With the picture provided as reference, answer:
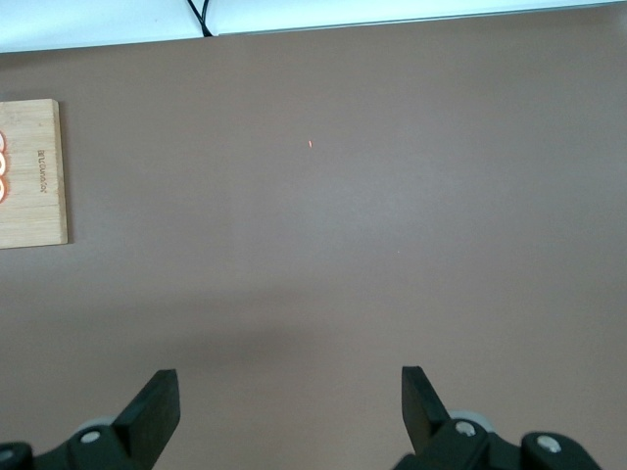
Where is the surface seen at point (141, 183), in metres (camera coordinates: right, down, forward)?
(-0.288, -0.088, 0.624)

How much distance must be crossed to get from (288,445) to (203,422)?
14.5 centimetres

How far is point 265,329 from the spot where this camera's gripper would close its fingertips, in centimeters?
47.2

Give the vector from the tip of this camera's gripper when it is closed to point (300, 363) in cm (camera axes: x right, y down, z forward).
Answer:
(-1.5, 14.9, 45.7)

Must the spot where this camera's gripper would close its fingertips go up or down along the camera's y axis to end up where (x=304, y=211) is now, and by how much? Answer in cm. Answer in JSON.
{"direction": "up", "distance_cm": 10.0}

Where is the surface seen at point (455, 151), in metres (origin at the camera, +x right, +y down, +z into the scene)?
(0.230, -0.141, 0.625)

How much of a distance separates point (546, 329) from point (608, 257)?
160 millimetres

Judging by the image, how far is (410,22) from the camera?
24.68 inches

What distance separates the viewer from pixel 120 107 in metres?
0.625

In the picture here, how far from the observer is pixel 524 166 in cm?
62.5

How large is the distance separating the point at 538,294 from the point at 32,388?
0.848 m

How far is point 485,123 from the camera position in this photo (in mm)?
625

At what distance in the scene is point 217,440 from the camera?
61.8cm

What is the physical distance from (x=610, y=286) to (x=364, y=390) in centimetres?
44.2

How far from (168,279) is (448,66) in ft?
1.909

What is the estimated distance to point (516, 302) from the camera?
622mm

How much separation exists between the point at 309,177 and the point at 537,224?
1.266ft

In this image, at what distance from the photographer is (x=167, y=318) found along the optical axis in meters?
0.621

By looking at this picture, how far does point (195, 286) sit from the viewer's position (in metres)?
0.622

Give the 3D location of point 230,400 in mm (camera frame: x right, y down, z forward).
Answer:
(-140, 270, 619)

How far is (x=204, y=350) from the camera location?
0.620 metres

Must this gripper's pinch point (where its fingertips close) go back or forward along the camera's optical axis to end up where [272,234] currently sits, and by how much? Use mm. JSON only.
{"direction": "forward", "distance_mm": 459}
